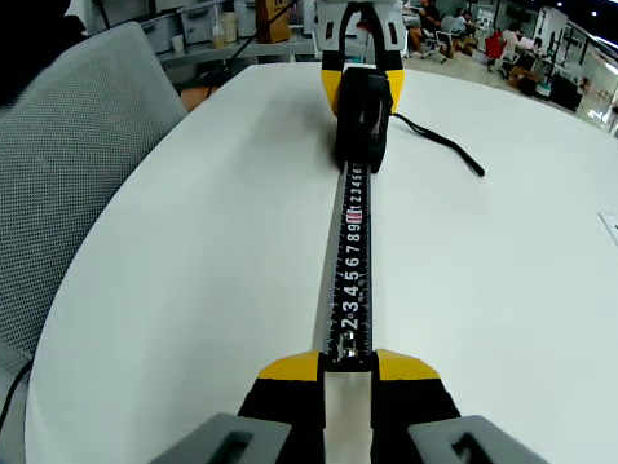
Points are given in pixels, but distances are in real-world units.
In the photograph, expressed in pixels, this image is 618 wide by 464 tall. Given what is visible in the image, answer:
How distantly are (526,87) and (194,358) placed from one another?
5173mm

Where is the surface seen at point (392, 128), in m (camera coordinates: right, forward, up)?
(0.101, 0.311, 0.129)

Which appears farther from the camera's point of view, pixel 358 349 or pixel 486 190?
pixel 486 190

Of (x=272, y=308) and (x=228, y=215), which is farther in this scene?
(x=228, y=215)

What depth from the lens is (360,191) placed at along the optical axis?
208 mm

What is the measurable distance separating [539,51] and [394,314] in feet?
20.06

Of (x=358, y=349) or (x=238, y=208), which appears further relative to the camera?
(x=238, y=208)

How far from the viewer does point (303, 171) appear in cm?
25.4

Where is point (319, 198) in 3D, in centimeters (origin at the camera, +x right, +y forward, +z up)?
(0.9, 22.8, 2.8)

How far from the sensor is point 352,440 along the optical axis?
0.11 metres

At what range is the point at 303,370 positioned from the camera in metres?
0.09

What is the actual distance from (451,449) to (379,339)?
0.10 metres

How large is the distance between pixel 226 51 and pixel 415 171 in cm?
101.8

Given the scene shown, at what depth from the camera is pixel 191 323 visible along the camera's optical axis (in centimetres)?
15.7

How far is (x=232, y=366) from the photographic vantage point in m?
0.14

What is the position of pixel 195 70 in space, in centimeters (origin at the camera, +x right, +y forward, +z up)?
(-84.2, 156.0, 110.3)

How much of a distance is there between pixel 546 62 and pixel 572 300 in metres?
5.44

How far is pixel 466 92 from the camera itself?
437 mm

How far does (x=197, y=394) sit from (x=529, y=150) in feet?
1.54

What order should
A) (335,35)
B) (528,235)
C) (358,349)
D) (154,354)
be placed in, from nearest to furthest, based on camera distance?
(358,349) < (154,354) < (528,235) < (335,35)

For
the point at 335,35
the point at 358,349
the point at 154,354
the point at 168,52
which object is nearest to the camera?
the point at 358,349

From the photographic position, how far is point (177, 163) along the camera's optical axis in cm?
27.7

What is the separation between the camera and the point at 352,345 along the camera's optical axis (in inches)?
4.80
